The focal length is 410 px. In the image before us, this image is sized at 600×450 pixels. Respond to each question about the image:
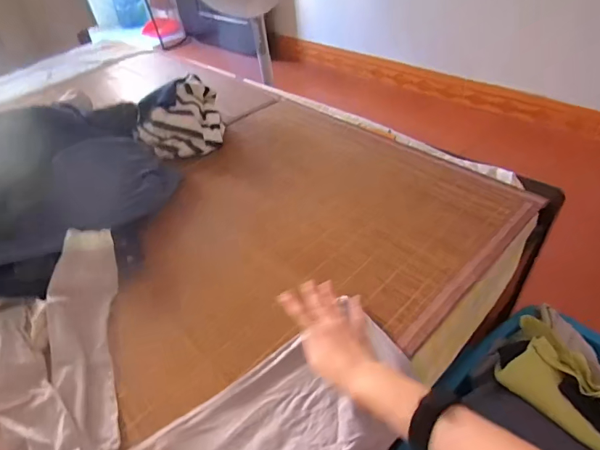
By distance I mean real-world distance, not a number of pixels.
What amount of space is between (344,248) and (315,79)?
1.856 metres

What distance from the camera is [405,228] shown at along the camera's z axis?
73.2 centimetres

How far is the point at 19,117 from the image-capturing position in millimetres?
838

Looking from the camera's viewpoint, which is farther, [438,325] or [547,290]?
[547,290]

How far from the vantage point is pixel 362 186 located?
0.817m

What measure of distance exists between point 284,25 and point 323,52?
30.7 cm

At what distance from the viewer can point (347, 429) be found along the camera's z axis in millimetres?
479

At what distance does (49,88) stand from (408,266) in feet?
4.089

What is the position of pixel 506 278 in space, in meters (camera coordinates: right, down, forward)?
(0.359, 0.093, 0.713)

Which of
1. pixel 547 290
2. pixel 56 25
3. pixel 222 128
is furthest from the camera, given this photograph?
pixel 56 25

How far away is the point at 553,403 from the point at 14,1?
2.737 m

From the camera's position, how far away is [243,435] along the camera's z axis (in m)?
0.493

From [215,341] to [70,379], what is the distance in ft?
0.662

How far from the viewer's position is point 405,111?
2053 millimetres

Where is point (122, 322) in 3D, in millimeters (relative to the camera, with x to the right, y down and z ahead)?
(-275, 151, 636)

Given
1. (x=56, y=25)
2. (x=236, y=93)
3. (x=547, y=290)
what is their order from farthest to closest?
1. (x=56, y=25)
2. (x=547, y=290)
3. (x=236, y=93)

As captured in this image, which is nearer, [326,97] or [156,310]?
[156,310]

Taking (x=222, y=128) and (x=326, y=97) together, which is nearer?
(x=222, y=128)

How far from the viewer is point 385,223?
29.39 inches

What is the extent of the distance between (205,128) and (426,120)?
52.09 inches

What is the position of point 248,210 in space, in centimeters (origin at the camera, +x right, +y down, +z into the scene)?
(-10.0, -2.9, 79.4)

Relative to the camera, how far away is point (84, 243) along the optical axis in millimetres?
688

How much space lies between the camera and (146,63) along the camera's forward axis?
55.99 inches
